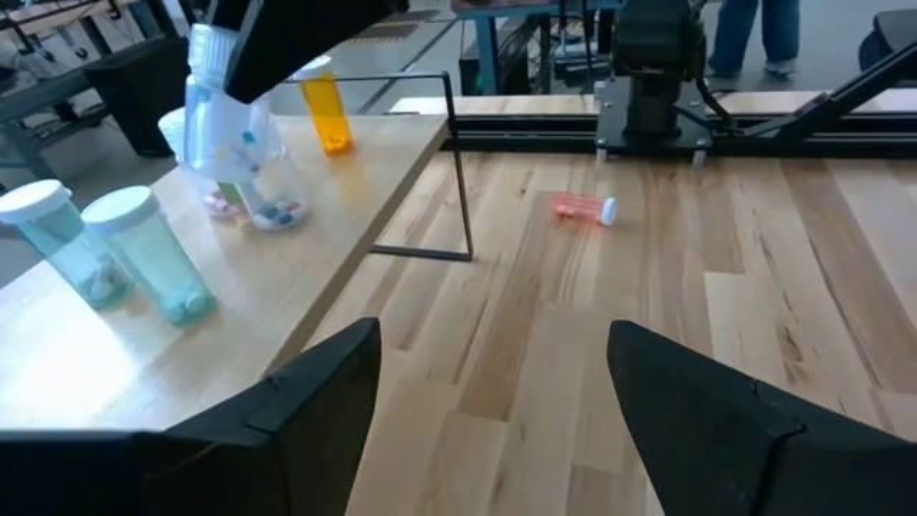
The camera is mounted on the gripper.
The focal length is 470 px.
### What left-right shift would put the TCP in line with the pink bottle?
a: 12 centimeters left
b: 12 centimeters right
b: 12 centimeters right

### how far is the white cap seen at 125,207 in front of gripper along the direction its pointing
a: 13 centimeters
b: 6 centimeters
c: 9 centimeters
c: 9 centimeters

### To get my fingers lined up with the white cap seen at 125,207, which way and how far do I move sideways?
a: 15 centimeters right
b: 15 centimeters left
b: 15 centimeters left

### Estimate how far from the lens the pink bottle is.
a: 47 centimeters
b: 29 centimeters
c: 75 centimeters
d: 18 centimeters
a: 47 centimeters

